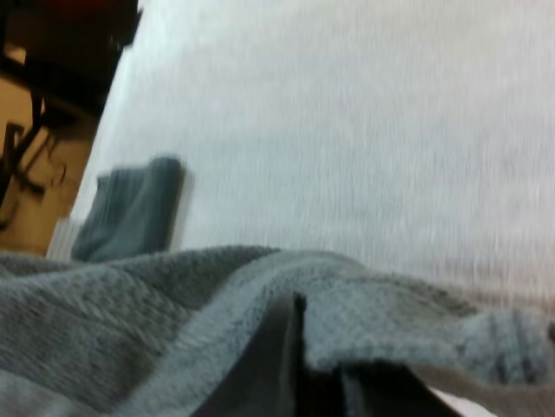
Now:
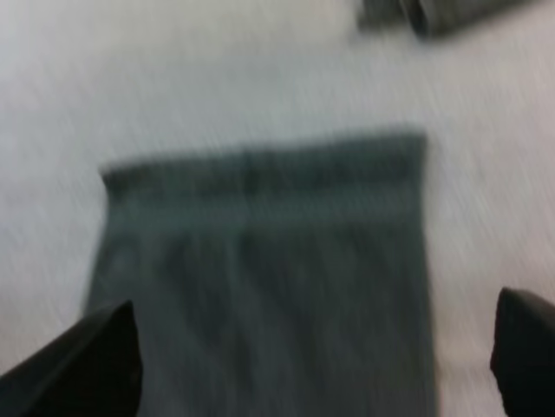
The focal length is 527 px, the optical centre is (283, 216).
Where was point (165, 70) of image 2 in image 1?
[356, 32]
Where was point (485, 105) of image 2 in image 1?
out of view
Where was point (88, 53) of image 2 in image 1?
[285, 23]
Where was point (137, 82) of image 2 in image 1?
[329, 45]
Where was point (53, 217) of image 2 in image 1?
[254, 170]
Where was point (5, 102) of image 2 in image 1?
[213, 71]
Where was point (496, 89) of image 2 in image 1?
out of view
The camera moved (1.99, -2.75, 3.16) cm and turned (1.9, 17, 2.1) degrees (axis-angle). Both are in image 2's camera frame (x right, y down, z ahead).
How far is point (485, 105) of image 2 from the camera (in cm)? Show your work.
In image 1: out of view, so can't triangulate
Depth by eye ≈ 37.8 cm
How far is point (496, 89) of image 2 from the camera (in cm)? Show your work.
In image 1: out of view, so can't triangulate
Depth by eye ≈ 38.0 cm
